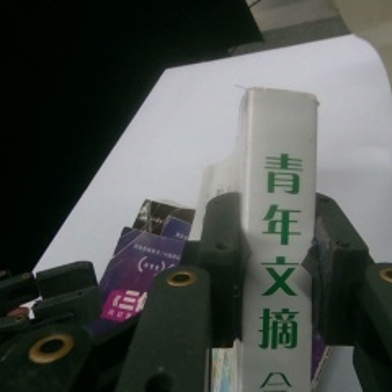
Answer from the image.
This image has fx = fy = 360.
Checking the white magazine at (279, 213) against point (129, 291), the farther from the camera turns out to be point (129, 291).
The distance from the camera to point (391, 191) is 241 millimeters.
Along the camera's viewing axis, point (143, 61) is 1507 millimeters out.
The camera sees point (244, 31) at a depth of 1498 millimeters.
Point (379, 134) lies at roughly 273 millimeters from the camera.
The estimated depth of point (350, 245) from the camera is 73 millimeters.
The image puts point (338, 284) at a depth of 73 millimeters.
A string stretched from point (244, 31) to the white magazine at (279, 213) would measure 1588 millimeters.
